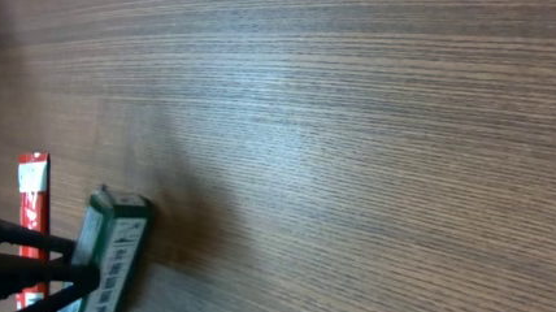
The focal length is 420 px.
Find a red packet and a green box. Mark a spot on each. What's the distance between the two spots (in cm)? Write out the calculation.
Red packet: pixel (33, 163), depth ≈ 35.1 cm
Green box: pixel (116, 219), depth ≈ 26.5 cm
Gap across the image ≈ 11.5 cm
Depth gap = 35.1 − 26.5 = 8.6 cm
Distance = √(gap across the image² + depth gap²) = √(11.5² + 8.6²) = 14.4 cm
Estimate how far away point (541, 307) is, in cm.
17.8
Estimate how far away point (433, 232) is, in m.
0.20
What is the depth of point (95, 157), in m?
0.32
